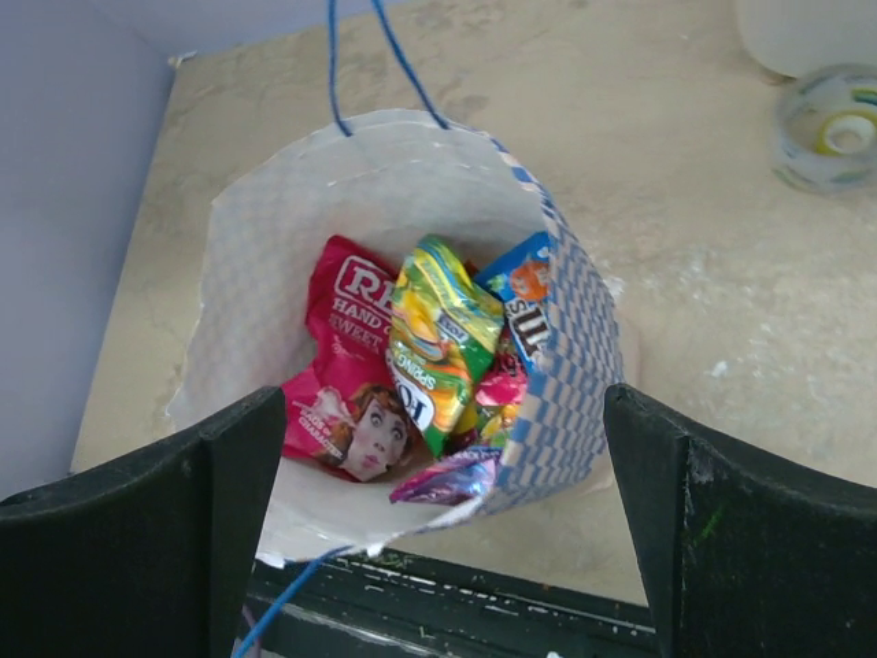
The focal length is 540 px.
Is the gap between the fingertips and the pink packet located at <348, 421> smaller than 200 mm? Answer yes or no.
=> no
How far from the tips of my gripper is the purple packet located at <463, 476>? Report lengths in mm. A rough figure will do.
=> Estimated at 221 mm.
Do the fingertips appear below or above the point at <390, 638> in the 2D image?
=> The fingertips appear above the point at <390, 638> in the 2D image.
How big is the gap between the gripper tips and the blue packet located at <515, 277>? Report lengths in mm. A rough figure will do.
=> I estimate 252 mm.
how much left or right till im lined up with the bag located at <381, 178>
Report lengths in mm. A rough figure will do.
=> Estimate: 47 mm left.
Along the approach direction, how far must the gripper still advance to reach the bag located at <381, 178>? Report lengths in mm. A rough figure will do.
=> It's 255 mm.
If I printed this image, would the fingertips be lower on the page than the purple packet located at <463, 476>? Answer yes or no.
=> No.
